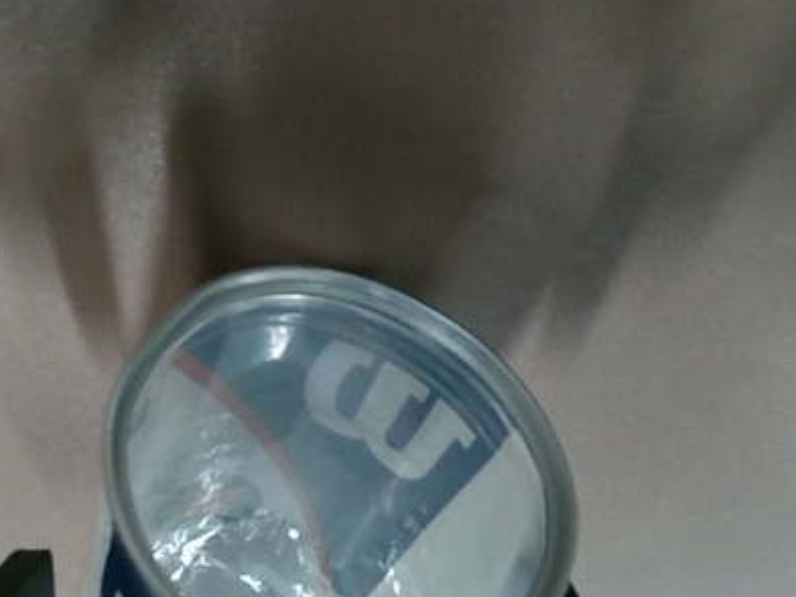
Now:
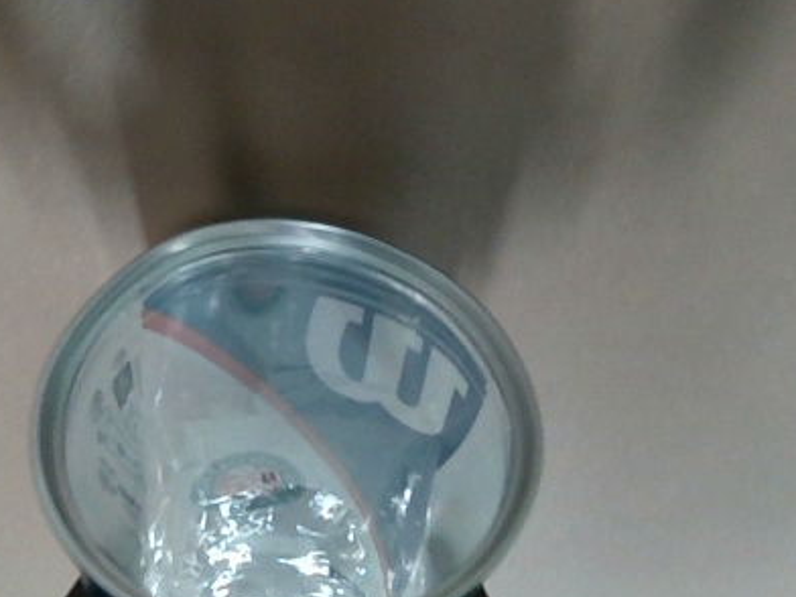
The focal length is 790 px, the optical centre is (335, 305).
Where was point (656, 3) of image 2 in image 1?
[626, 87]
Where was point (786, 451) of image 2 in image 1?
[734, 523]
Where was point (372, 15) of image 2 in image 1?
[329, 78]
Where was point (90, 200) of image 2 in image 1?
[25, 240]
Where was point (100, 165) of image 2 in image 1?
[36, 207]
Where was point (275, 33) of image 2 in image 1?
[225, 89]
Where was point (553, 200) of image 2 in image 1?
[510, 272]
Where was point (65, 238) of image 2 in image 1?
out of view
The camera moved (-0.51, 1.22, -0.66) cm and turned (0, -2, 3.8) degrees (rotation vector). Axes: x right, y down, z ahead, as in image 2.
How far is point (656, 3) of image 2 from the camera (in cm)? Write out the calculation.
Same point in image 1: (626, 87)
Lens distortion: small
Corrected for the turn = (626, 87) rotated by (0, 2, -3.8) degrees = (642, 64)
Shift in y = 64 - 3 = 61 px
Pixels from centre = 64 - 305 = -241 px
Depth = (focal length × move down - pixels from centre × move ahead) / shift = (790 × 1.22 - (-241) × (-0.66)) / 61 = (963.8 - 159.06) / 61 = 804.74 / 61 = 13.2 cm
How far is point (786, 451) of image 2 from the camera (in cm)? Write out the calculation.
Same point in image 1: (734, 523)
Lens distortion: small
Corrected for the turn = (734, 523) rotated by (0, 2, -3.8) degrees = (783, 499)
Shift in y = 499 - 451 = 48 px
Pixels from centre = 499 - 305 = 194 px
Depth = (focal length × move down - pixels from centre × move ahead) / shift = (790 × 1.22 - 194 × (-0.66)) / 48 = (963.8 - (-128.04)) / 48 = 1091.84 / 48 = 22.7 cm
